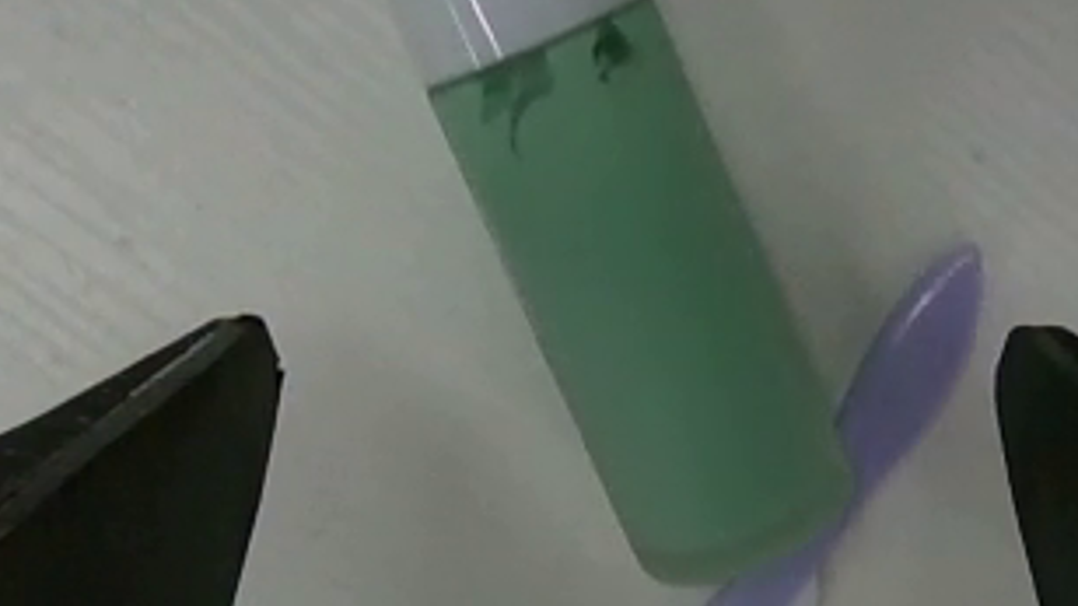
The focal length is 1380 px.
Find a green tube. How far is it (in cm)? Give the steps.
Location: (582, 145)
Opposite edges: (540, 48), (765, 557)
Size in the image = √((765 - 540)² + (557 - 48)²) = 557 px
Actual size ≈ 6.9 cm
Distance = focal length × actual size / size in the image = 1380 × 6.9 / 557 = 17.1 cm
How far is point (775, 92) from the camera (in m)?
0.188
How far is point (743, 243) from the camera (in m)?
0.172
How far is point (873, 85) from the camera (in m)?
0.188
